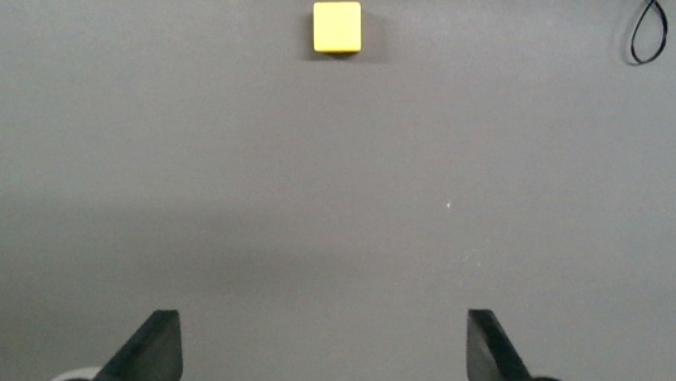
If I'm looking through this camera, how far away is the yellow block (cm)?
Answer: It's roughly 51.7 cm from the lens.
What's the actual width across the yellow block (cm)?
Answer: Maybe 4.9 cm.
